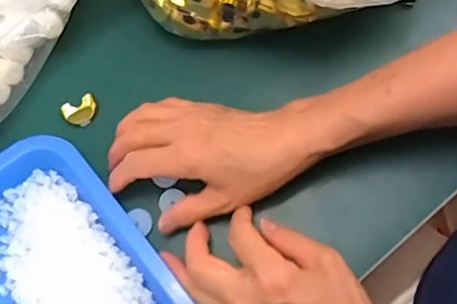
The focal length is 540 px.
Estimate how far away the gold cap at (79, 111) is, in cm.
44.3
